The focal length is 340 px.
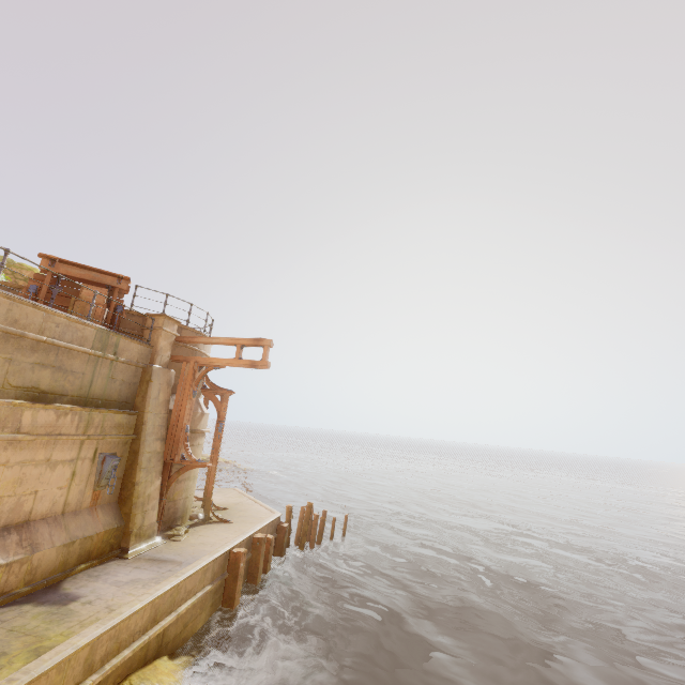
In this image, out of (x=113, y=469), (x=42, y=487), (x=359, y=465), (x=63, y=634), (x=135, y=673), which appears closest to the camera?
(x=63, y=634)

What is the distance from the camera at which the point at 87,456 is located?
28.8 ft

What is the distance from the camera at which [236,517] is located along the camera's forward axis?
550 inches

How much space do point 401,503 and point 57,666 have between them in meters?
30.9

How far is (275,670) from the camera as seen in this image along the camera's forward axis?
9.02 m

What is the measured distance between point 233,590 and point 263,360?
22.9 ft

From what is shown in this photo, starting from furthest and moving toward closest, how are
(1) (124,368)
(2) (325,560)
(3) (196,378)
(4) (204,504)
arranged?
(2) (325,560)
(4) (204,504)
(3) (196,378)
(1) (124,368)

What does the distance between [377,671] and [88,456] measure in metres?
9.65

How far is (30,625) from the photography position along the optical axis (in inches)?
239

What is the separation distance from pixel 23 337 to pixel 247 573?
1008 centimetres

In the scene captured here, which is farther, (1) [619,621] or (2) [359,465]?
(2) [359,465]

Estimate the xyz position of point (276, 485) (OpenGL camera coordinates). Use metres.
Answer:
(-6.91, -14.99, -35.94)

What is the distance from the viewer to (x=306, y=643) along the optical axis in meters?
10.3

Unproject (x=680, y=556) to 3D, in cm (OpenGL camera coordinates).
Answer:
(2325, -1470, -2358)

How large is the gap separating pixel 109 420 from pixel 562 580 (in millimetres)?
21392

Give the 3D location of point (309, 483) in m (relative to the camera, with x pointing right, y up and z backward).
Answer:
(-3.74, -16.14, -39.28)

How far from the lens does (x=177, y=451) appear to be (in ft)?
36.6

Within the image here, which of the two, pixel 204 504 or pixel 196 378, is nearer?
pixel 196 378

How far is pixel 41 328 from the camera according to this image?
25.3ft

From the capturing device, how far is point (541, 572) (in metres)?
18.0

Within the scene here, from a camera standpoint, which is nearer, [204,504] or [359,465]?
[204,504]

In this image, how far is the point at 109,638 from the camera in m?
6.27

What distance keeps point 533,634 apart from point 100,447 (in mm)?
15334
